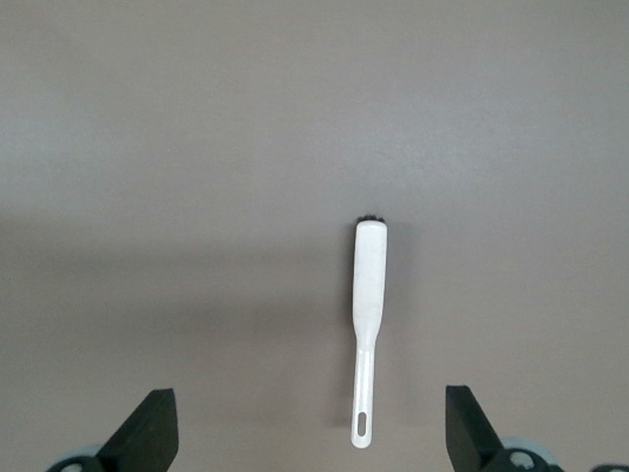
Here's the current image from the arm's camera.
Seen from the camera, the surface at (1,155) lies at a depth of 0.629 m.
Seen from the camera, the surface at (248,72) lies at a depth of 0.592 m.
Seen from the camera, the surface at (464,321) lies at a depth of 0.606 m.
Seen from the camera, the surface at (104,408) lies at a depth of 0.658 m.
